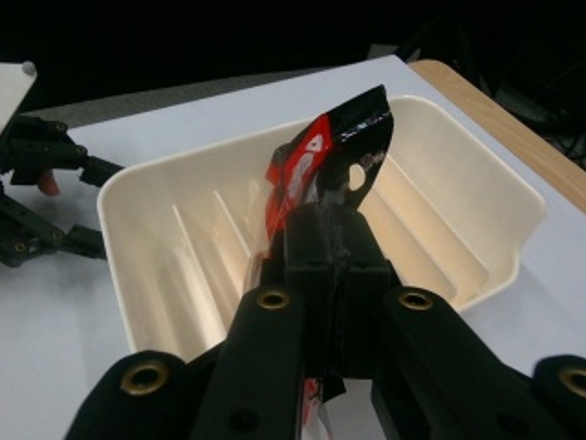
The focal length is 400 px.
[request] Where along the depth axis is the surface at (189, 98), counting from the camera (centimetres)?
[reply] 122.9 cm
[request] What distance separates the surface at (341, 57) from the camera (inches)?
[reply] 57.2 in
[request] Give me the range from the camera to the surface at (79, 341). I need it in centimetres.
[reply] 25.5 cm
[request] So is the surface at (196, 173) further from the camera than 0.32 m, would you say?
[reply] No
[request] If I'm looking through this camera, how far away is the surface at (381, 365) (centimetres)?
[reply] 7.8 cm
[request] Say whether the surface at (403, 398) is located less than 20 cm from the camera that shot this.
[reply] Yes
